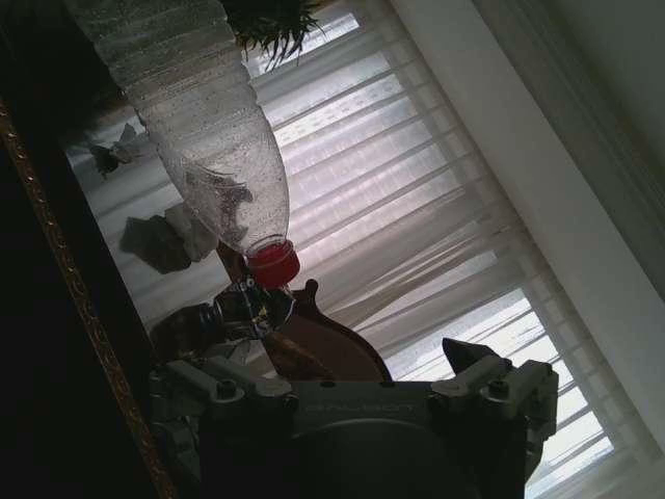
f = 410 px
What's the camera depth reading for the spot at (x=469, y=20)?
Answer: 1.97 meters
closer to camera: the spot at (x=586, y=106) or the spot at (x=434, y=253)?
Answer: The spot at (x=586, y=106)
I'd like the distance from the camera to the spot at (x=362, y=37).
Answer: 2.83 meters
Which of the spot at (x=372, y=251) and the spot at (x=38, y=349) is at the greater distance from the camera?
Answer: The spot at (x=372, y=251)
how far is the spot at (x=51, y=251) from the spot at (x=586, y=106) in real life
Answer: 2.07 meters
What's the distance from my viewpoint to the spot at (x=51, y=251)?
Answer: 0.32 meters
